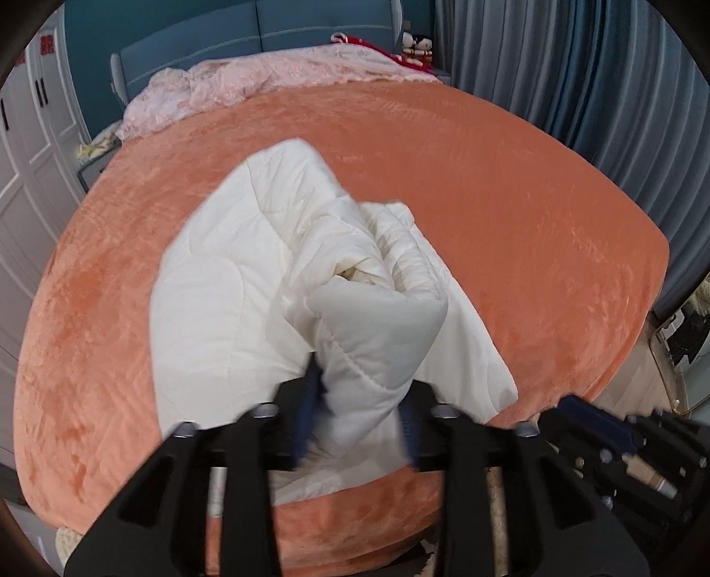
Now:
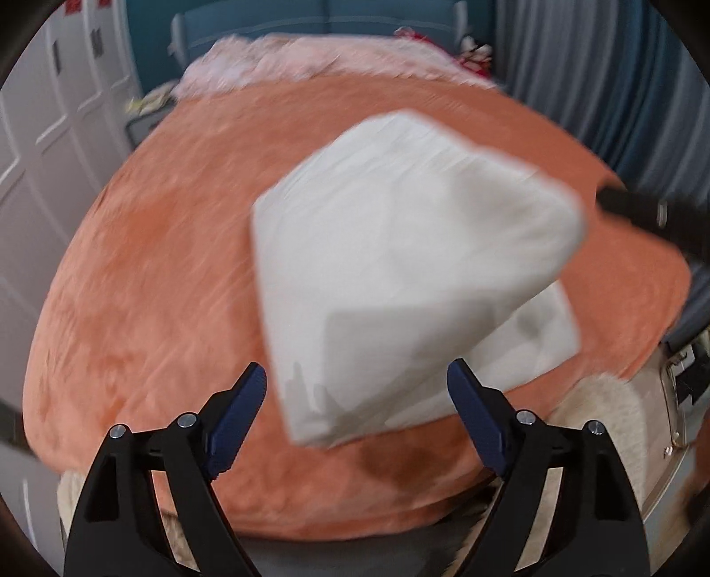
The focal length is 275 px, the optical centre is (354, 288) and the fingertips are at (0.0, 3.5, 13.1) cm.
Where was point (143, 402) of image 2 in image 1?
[98, 469]
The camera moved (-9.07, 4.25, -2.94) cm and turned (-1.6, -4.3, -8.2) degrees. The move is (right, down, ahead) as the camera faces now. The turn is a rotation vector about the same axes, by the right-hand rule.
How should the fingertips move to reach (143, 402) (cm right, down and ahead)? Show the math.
In image 1: (98, 469)
Lens distortion: too large to triangulate
Estimated depth ≈ 21.4 cm
Right of the camera ≈ -23.2 cm
Down from the camera ≈ 12.4 cm
Offset = (right, down, depth) - fingertips = (-23.2, 12.4, 21.4) - (0.0, 3.5, 13.1) = (-23.2, 8.9, 8.3) cm
Would the fingertips close on that exact spot? no
